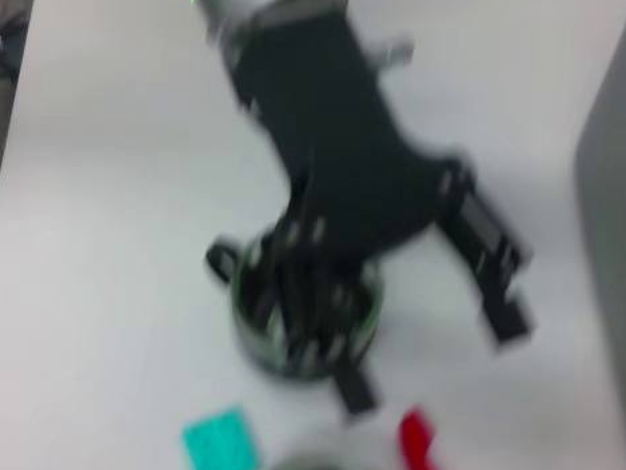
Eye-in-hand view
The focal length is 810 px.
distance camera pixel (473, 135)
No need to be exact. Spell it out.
four hundred ninety-nine millimetres
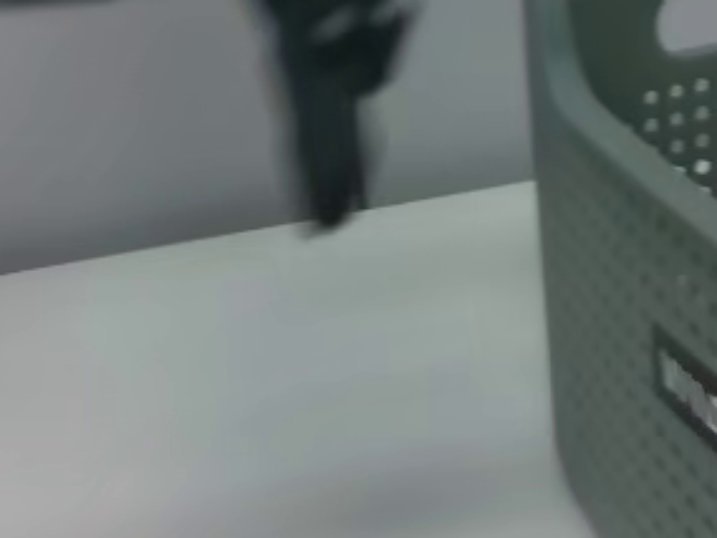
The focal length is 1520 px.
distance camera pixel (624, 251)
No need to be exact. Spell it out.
four hundred three millimetres
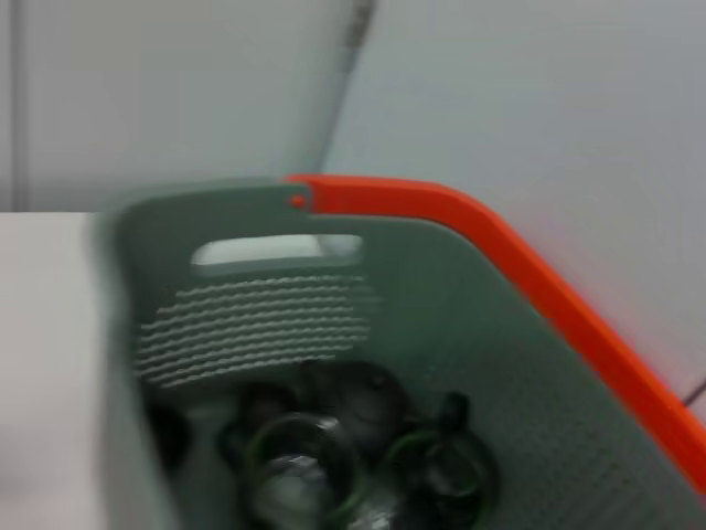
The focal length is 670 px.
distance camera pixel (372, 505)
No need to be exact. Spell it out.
four hundred twenty-six millimetres
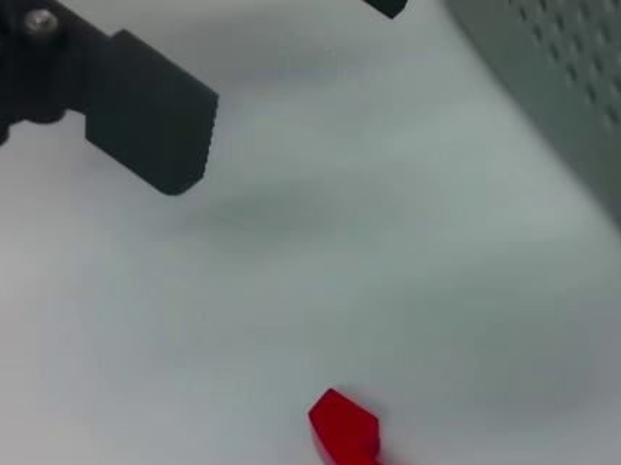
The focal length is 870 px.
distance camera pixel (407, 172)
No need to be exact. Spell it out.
two hundred eighty-two millimetres
